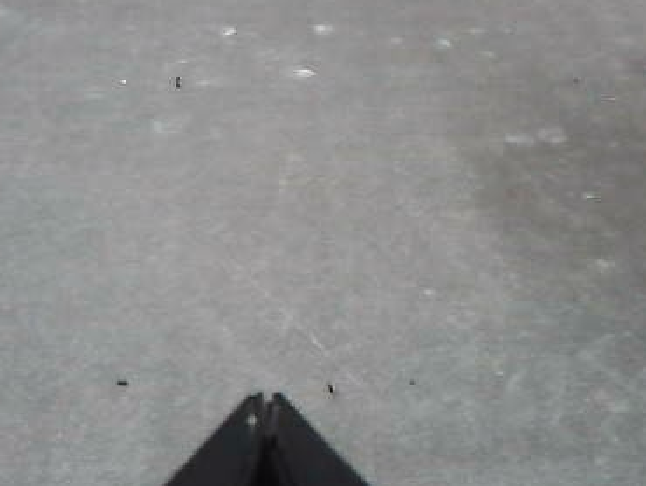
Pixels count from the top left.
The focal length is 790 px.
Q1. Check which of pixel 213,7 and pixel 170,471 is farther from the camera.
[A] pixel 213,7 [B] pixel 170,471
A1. A

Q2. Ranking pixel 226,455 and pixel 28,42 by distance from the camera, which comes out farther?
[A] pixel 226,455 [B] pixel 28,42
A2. B

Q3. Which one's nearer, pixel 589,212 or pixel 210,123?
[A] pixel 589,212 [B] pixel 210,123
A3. A

